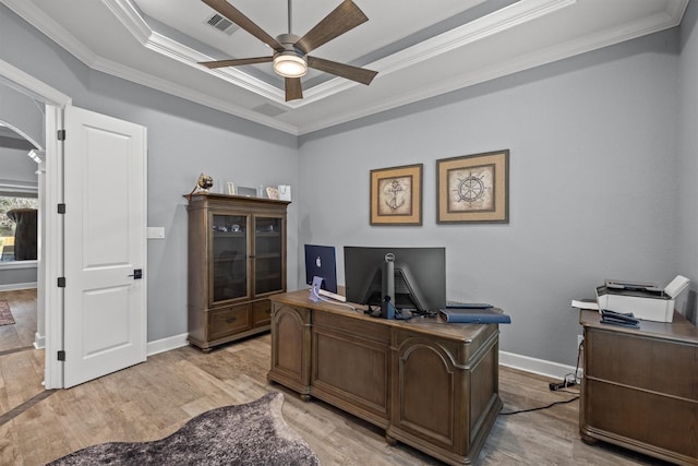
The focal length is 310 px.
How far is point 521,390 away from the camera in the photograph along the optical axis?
2.62 metres

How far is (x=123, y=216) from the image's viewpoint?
3.02 metres

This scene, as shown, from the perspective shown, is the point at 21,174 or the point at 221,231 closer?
the point at 221,231

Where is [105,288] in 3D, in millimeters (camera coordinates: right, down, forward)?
(-2275, 519, 2898)

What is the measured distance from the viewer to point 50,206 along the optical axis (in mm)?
2625

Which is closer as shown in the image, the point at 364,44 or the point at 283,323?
the point at 283,323

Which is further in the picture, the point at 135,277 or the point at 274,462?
the point at 135,277

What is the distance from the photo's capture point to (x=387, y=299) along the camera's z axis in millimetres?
1978

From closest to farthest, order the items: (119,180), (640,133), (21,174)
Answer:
(640,133) → (119,180) → (21,174)

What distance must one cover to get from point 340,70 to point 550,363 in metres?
3.11

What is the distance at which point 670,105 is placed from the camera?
7.72 feet

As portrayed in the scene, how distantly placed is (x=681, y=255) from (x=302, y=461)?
115 inches

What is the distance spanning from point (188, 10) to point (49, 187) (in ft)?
6.28

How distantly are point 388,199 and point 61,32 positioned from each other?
3.38 m

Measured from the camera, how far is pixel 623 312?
6.67 feet

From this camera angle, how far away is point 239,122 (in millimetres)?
4199

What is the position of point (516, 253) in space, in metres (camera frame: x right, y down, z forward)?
(1.62, 0.20, 3.01)

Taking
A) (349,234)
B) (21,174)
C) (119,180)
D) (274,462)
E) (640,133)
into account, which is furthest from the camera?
(21,174)

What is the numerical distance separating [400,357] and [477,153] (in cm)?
229

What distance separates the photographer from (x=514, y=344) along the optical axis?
3041 mm

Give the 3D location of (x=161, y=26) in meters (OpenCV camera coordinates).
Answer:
(-1.74, -1.92, 2.90)

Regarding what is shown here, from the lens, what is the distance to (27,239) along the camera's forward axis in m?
7.35

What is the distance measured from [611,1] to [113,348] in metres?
5.01
